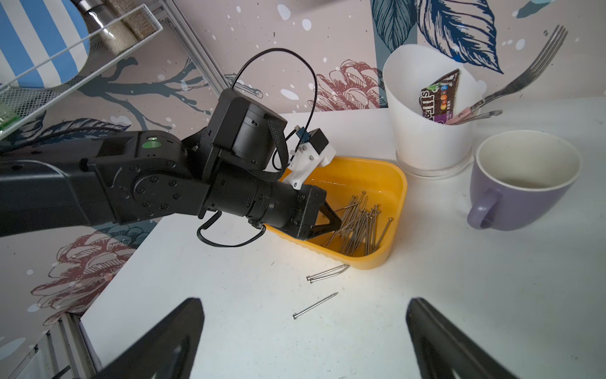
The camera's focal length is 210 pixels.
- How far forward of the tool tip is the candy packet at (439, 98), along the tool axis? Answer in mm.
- About 301 millimeters along the axis.
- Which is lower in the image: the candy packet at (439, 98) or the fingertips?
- In the image, the fingertips appear lower than the candy packet at (439, 98).
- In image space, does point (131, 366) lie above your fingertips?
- No.
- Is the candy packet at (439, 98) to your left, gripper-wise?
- no
